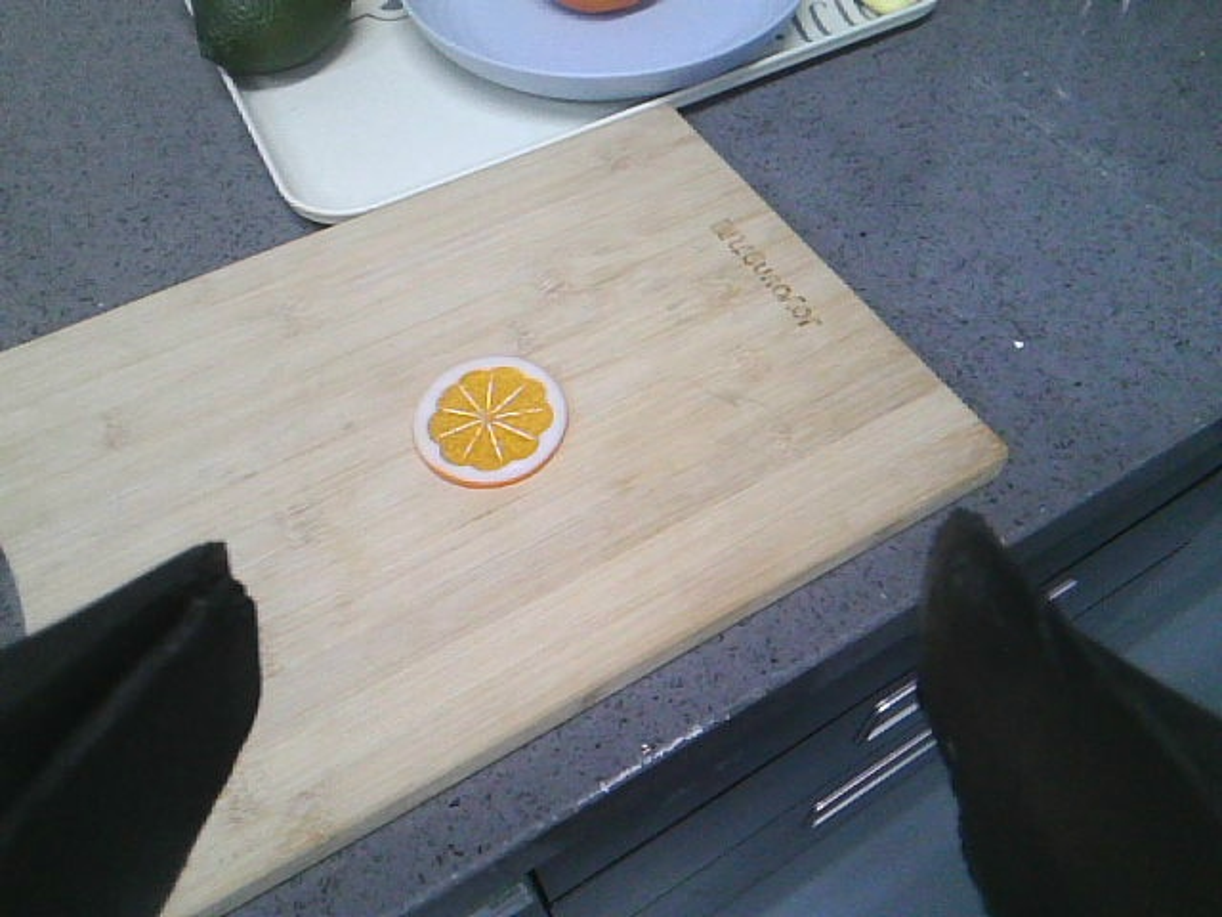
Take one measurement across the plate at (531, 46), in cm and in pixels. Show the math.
True span ~ 16.6 cm
Edges: (440, 50), (766, 50)
Span in pixels = 766 - 440 = 326 px
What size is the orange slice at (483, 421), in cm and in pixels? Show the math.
True span ~ 5.6 cm
Edges: (415, 421), (566, 421)
Span in pixels = 566 - 415 = 151 px
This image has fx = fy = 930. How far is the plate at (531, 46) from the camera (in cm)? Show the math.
Distance = focal length * true span / span in pixels = 930 * 16.6 / 326 = 47.4 cm
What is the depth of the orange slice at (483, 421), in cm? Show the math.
Distance = focal length * true span / span in pixels = 930 * 5.6 / 151 = 34.5 cm
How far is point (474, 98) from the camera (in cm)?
48.6
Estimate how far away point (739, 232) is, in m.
0.404
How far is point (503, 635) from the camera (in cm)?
30.5
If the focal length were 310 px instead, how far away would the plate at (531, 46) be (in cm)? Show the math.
Distance = focal length * true span / span in pixels = 310 * 16.6 / 326 = 15.8 cm
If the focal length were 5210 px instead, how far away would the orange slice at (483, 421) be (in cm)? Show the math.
Distance = focal length * true span / span in pixels = 5210 * 5.6 / 151 = 193.2 cm
